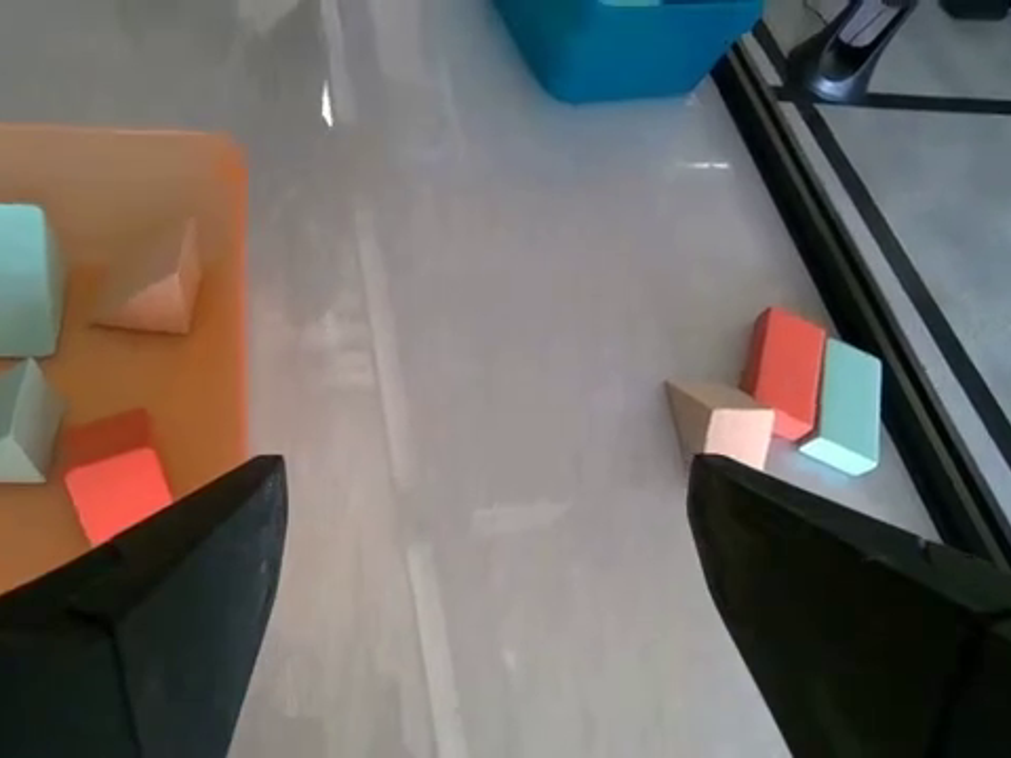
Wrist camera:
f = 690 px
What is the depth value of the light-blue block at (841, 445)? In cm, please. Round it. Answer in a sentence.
It's about 30 cm away.
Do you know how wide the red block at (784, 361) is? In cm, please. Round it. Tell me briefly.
About 3 cm.
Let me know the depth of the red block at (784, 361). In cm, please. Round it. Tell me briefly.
Close to 32 cm.
